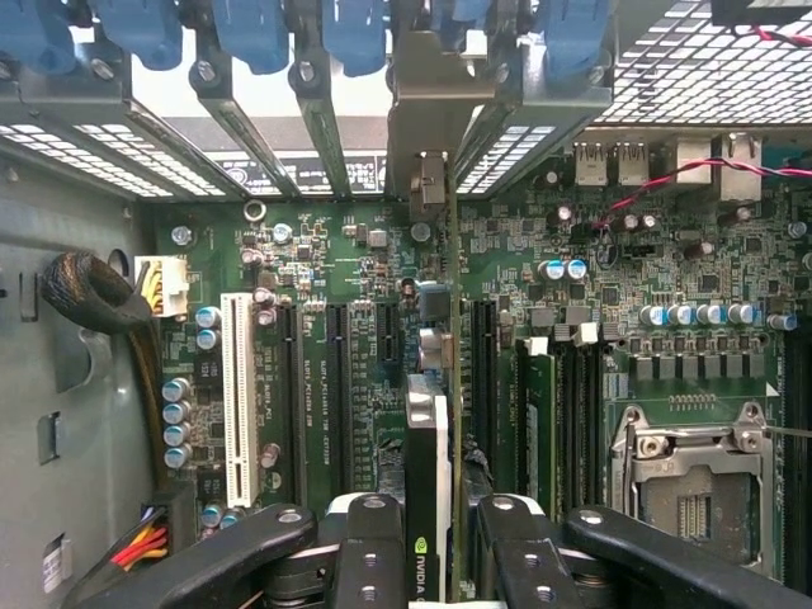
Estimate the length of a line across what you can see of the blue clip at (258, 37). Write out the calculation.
True size ≈ 1.3 cm
Edge pixels: (218, 37), (288, 37)
Size in pixels = 288 − 218 = 70 px
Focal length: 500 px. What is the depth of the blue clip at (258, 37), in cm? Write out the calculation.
Depth = focal length × true size / size in pixels = 500 × 1.3 / 70 = 9.3 cm
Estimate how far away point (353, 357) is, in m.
0.214
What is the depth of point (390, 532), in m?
0.095
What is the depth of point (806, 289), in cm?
22.4
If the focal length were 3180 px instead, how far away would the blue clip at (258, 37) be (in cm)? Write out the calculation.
Depth = focal length × true size / size in pixels = 3180 × 1.3 / 70 = 59.1 cm
